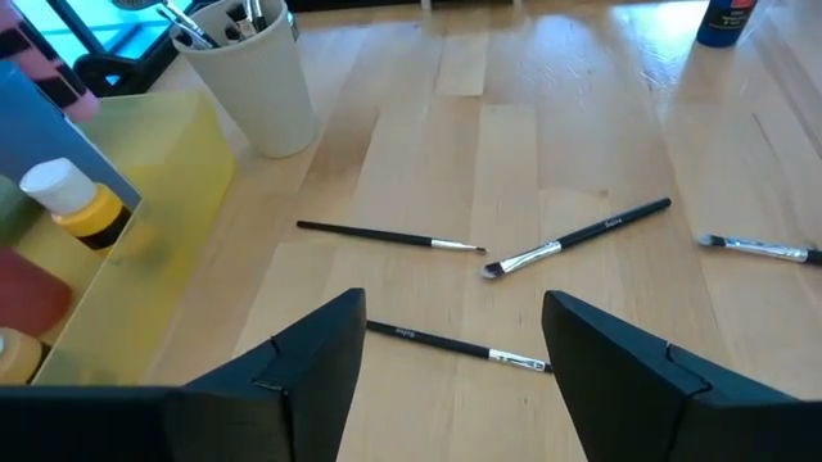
Looking at the picture, is the white cap at column 55, row 184 to the right or to the left of the fingertips?

left

Without touching the camera, which way should the pink bottle at column 27, row 49 be moved sideways so that it's centred horizontally in the frame?

right

Which way in the image, up or down, should the robot move the white cap at column 55, row 184 to put it at the pink bottle at column 27, row 49?

up

Along the gripper's pointing axis, does a displacement of 14 centimetres bring the fingertips beyond the plane level with the pink bottle at column 27, row 49?

no

